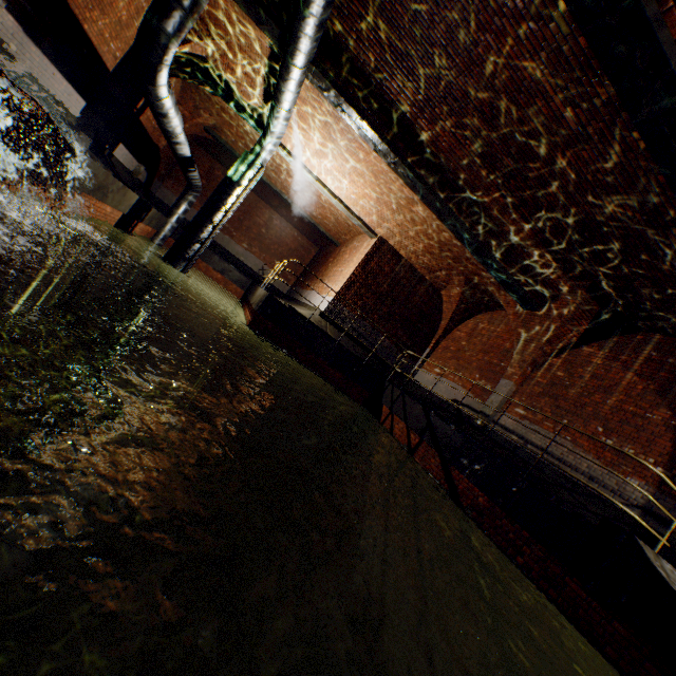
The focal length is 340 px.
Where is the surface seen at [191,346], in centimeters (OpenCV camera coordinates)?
(-773, 47, 1786)

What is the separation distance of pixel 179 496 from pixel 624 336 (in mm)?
11833

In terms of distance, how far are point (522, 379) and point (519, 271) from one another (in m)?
3.36

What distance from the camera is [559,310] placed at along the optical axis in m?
9.30

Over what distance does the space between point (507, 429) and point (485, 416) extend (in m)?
0.76

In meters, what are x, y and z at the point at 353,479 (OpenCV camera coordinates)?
(0.46, 4.25, 10.20)

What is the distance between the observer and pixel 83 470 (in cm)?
696

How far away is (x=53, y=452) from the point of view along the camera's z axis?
6.81 metres

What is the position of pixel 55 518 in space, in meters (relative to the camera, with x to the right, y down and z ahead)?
(-4.88, 3.11, 5.84)

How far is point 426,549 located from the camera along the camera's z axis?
7.02 m

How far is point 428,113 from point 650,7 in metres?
3.84

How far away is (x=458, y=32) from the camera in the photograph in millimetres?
5035

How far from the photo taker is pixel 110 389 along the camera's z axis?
9.95m

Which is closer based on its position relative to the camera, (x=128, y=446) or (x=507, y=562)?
(x=507, y=562)

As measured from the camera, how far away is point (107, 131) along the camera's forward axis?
11242 millimetres

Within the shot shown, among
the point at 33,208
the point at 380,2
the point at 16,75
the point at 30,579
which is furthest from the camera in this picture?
the point at 16,75

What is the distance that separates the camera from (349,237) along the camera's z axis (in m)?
16.9

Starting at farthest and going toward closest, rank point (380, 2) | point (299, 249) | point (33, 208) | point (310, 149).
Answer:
point (299, 249), point (310, 149), point (33, 208), point (380, 2)

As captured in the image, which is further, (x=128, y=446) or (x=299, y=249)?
(x=299, y=249)

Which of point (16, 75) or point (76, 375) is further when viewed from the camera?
point (76, 375)

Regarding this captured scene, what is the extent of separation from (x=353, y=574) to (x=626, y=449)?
675 cm

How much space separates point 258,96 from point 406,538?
1285 cm

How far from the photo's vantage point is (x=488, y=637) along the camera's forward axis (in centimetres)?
532
